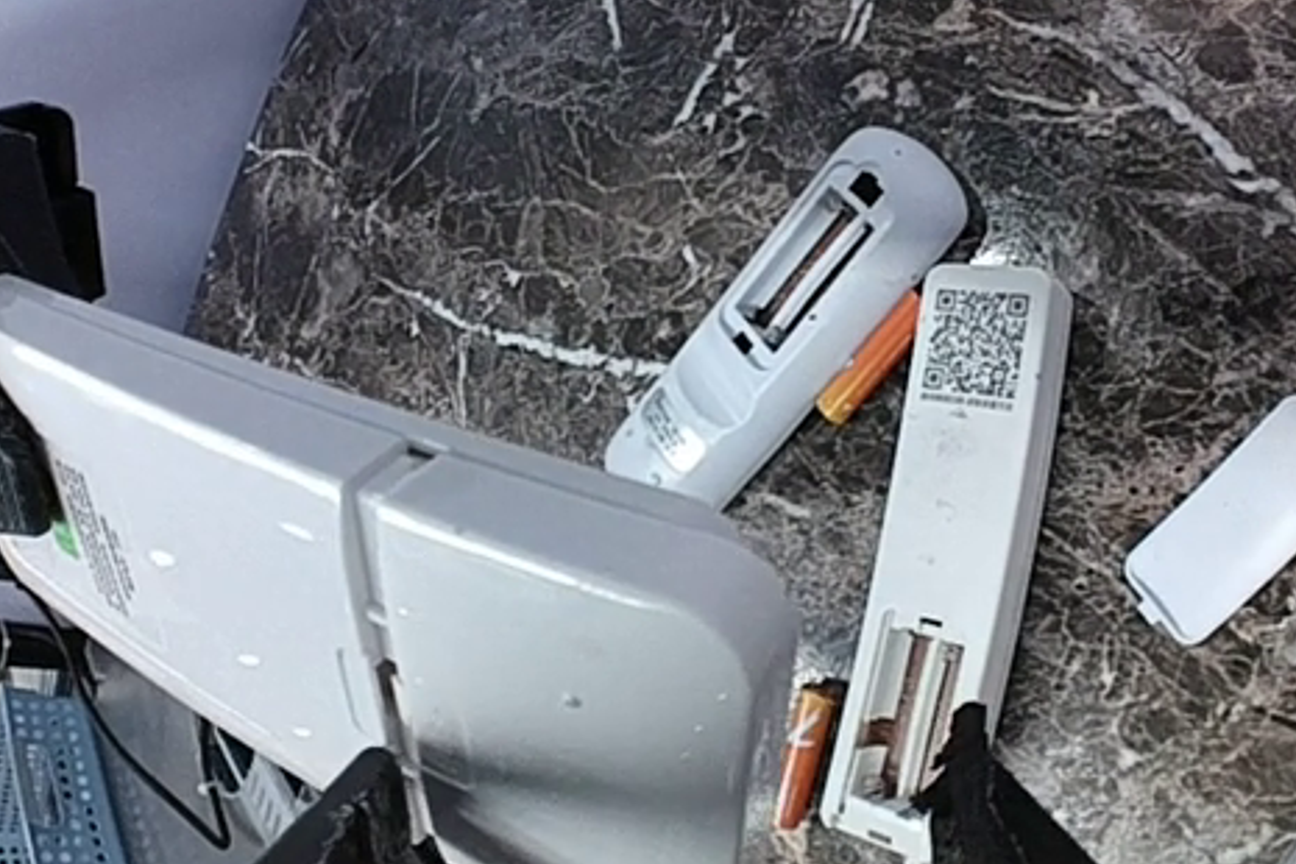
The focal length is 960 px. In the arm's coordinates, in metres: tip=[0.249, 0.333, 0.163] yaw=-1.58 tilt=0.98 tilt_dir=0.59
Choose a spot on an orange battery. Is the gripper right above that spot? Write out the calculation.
Orange battery: pixel (818, 700)
Going straight down, the gripper lands at: (668, 795)
Offset right in the picture ≈ -0.072 m, ignoring height (the point only appears right of the landing spot because of the viewpoint)
Offset up in the picture ≈ -0.006 m, ignoring height (the point only appears above the landing spot because of the viewpoint)
Picture right, in the arm's axes = (cos(yaw), sin(yaw)) = (cos(-1.58), sin(-1.58)) = (-0.009, -1.000)
Picture up, in the arm's axes = (-sin(yaw), cos(yaw)) = (1.000, -0.009)
Move = offset right × picture right + offset up × picture up = -0.072 × (-0.009, -1.000) + (-0.006) × (1.000, -0.009) = (-0.005, 0.072) m
New position = tip + move = (0.249, 0.333) + (-0.005, 0.072) = (0.244, 0.405) m
Distance to move = √((-0.005)² + 0.072²) = 0.072 m
Lined up (within 0.02 m)? 0.072 ≥ 0.02, so no
